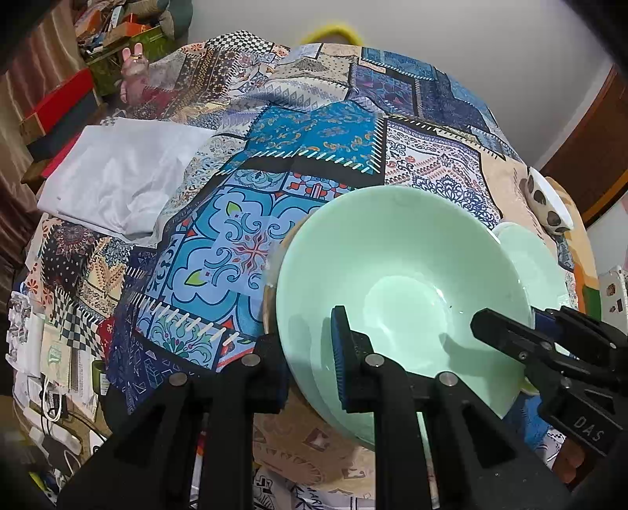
From the camera, how far is the patchwork bedspread at (314, 137)? 0.265 meters
Is the camera closer to the point at (401, 298) than to the white cloth at (118, 177)? Yep
What's the length of the vector from the patchwork bedspread at (314, 137) to the white cloth at (118, 177)? 0.408 meters
Now determine: the point at (225, 104) or the mint green bowl at (400, 275), which is farther from the camera? The point at (225, 104)
